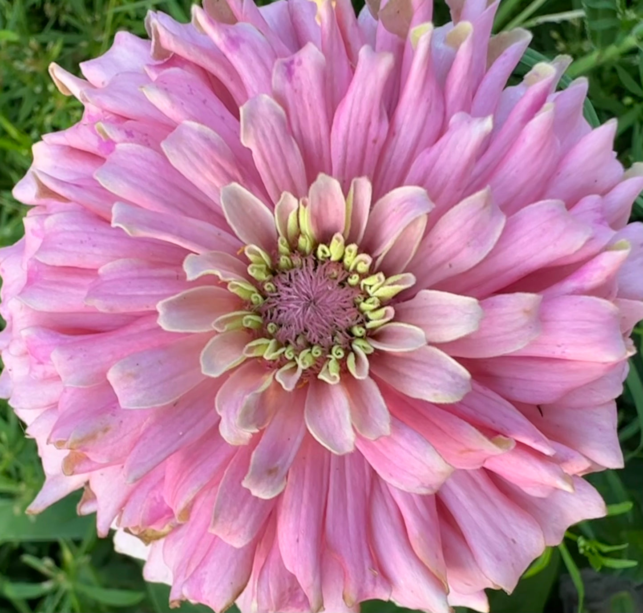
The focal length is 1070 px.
The pink petal at [411, 119] — depth? (Unit: centimetres) Tell me briefly.
It's 16.0 centimeters away.
Out of the ring of yellow florets and the green leaf at [111, 595], which is closer in? Tell me briefly.
The ring of yellow florets is nearer the lens.
Less than 11 centimeters from the camera: is that where the surface at [388, 226] is? Return a boolean.
false
In the actual world, the green leaf at [111, 595] is how far from the ring of yellow florets at [342, 301]? (Unit: centimetres) Tell me briefly.
Estimated: 10.4 centimeters.
What depth would a depth sensor at the camera report for the surface at [440, 119]? (Unit: centimetres) Tell me briefly.
Its depth is about 16.2 centimeters.
Work out how far the surface at [524, 318] is from the camera's viewpoint. (Unit: centimetres) Tell me briefly.
It's 15.0 centimeters away.
What depth would a depth sensor at the camera report for the surface at [502, 380]? (Unit: centimetres) Tell me briefly.
It's about 16.1 centimeters away.
